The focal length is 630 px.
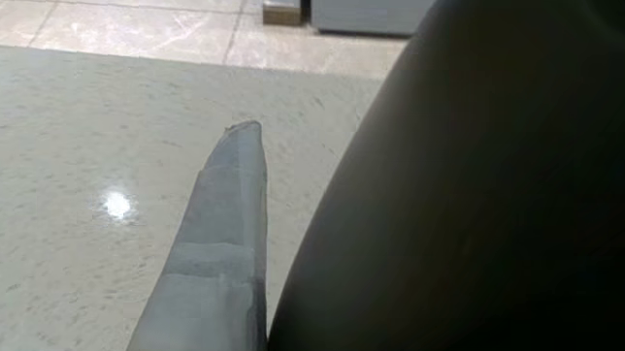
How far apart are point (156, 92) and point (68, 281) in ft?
0.591

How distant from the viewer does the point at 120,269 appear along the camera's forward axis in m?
0.399

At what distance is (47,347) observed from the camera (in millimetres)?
362

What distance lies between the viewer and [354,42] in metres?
2.046

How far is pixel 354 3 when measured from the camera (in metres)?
1.911

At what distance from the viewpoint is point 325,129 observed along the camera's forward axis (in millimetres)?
484

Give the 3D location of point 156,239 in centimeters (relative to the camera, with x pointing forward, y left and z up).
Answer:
(41.6, 10.3, -4.2)

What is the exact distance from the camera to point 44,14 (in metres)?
2.142

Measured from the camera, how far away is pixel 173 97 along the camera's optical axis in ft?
1.657

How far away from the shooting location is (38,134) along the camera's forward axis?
18.73 inches

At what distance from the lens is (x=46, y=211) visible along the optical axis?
0.427 m

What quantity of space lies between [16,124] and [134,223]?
144 millimetres

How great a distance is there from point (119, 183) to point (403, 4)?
158.7cm

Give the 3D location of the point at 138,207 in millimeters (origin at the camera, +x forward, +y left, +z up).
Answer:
(431, 119, -22)

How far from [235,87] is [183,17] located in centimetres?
172.3

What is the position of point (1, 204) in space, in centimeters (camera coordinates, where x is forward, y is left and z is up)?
(43.1, 21.7, -2.0)
